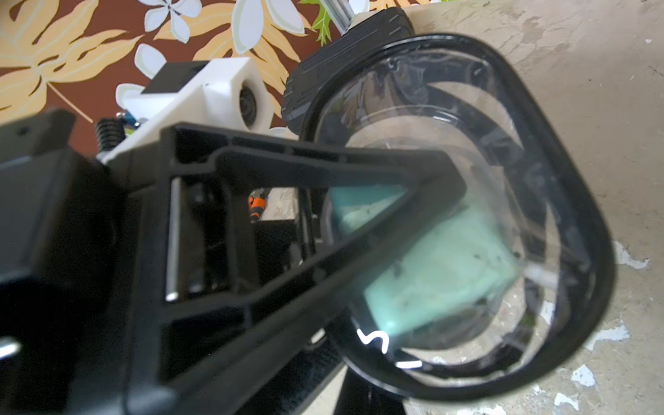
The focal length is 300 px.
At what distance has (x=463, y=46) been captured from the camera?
0.09 meters

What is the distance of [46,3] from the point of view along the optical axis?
0.43 m

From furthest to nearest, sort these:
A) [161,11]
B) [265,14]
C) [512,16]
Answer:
[265,14] → [161,11] → [512,16]

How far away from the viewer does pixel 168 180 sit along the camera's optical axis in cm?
7.4

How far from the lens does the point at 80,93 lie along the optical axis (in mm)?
476

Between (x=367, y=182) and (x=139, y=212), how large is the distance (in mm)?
55

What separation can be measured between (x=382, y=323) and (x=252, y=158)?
5.3cm

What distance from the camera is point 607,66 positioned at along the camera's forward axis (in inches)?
11.59

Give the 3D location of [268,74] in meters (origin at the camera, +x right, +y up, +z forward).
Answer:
(-0.128, 0.261, 0.644)

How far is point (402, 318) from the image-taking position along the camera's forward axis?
0.246 feet

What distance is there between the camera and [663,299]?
0.21 m

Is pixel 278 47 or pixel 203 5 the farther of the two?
pixel 278 47

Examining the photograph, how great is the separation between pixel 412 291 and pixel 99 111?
0.58 m

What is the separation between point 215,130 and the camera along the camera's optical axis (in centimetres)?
8.7

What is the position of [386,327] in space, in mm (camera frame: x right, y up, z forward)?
(14, -28, 76)

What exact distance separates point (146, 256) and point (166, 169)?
0.02 m

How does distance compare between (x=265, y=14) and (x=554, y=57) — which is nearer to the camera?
(x=554, y=57)
